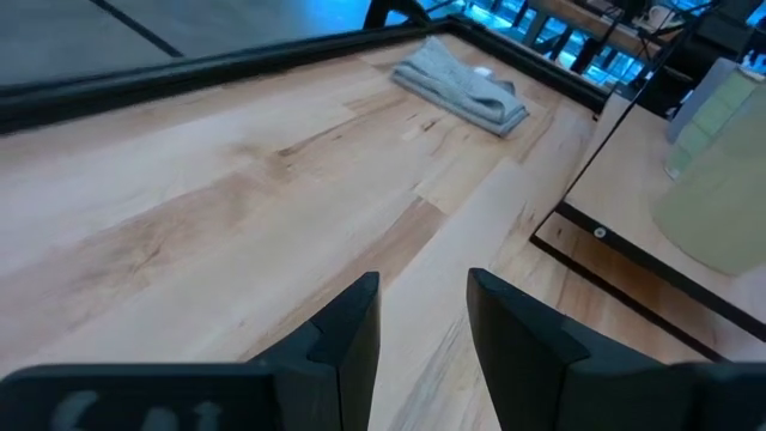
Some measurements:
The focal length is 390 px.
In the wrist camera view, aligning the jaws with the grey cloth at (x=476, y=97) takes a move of 94 mm to the right and 35 mm up.
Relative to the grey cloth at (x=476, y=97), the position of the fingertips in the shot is lower.
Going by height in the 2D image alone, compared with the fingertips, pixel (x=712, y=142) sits higher.
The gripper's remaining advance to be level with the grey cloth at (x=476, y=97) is 379 mm.
